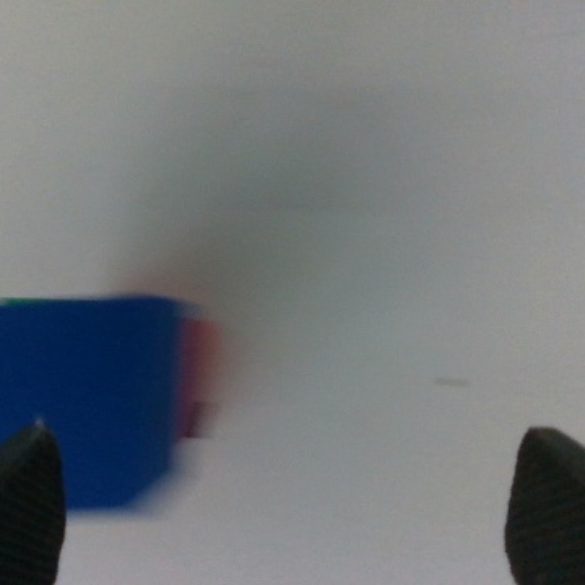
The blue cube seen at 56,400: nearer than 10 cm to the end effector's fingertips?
Yes

